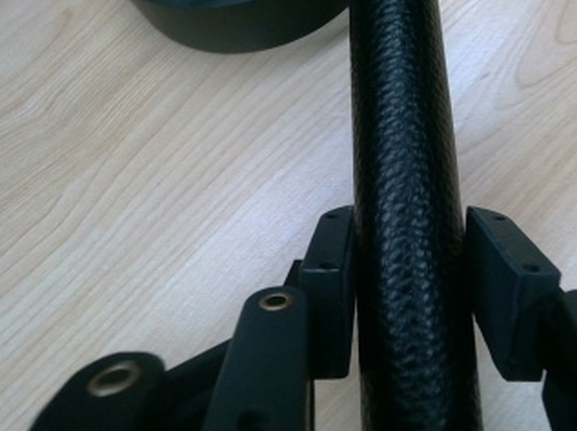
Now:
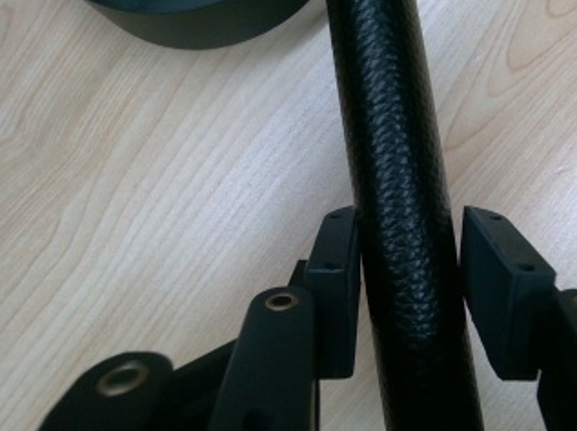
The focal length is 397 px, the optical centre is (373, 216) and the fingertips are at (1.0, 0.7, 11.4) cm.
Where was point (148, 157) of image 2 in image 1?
[158, 143]
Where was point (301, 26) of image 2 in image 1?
[322, 39]
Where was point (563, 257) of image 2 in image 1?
[572, 271]
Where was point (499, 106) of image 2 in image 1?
[506, 119]
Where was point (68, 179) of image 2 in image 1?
[79, 158]
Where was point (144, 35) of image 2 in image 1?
[179, 37]
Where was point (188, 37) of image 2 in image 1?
[217, 40]
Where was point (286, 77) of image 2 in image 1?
[302, 81]
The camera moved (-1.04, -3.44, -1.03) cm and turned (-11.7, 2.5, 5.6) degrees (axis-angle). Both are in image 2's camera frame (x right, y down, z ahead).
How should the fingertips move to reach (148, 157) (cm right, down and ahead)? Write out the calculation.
Same point in image 1: (158, 143)
Lens distortion: small
With the camera's turn undone = (158, 143) rotated by (11.7, -2.5, -5.6) degrees = (111, 76)
Parallax in y = 76 - 157 = -81 px
Pixels from centre = 76 - 216 = -140 px
Depth = (focal length * move down - pixels from centre * move ahead) / parallax = (397 * (-3.44) - (-140) * (-1.03)) / (-81) = (-1365.68 - 144.2) / (-81) = -1509.88 / (-81) = 18.6 cm
Right of the camera ≈ -10.7 cm
Down from the camera ≈ -2.8 cm
Offset = (right, down, depth) - fingertips = (-10.7, -2.8, 18.6) - (1.0, 0.7, 11.4) = (-11.7, -3.5, 7.2) cm
If I closed now, would that point be between the fingertips? no
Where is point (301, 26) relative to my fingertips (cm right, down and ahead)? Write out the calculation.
Same point in image 1: (322, 39)
Lens distortion: small
With the camera's turn undone = (322, 39) rotated by (11.7, -2.5, -5.6) degrees = (273, -64)
Parallax in y = -64 - 26 = -90 px
Pixels from centre = -64 - 216 = -280 px
Depth = (focal length * move down - pixels from centre * move ahead) / parallax = (397 * (-3.44) - (-280) * (-1.03)) / (-90) = (-1365.68 - 288.4) / (-90) = -1654.08 / (-90) = 18.4 cm
Right of the camera = (x - centre x) * depth / focal length = (301 - 373) * 18.4 / 397 = -3.3 cm
Down from the camera = (y - centre y) * depth / focal length = (26 - 216) * 18.4 / 397 = -8.8 cm
Offset = (right, down, depth) - fingertips = (-3.3, -8.8, 18.4) - (1.0, 0.7, 11.4) = (-4.3, -9.5, 7.0) cm
If I closed now, would that point be between the fingertips? no
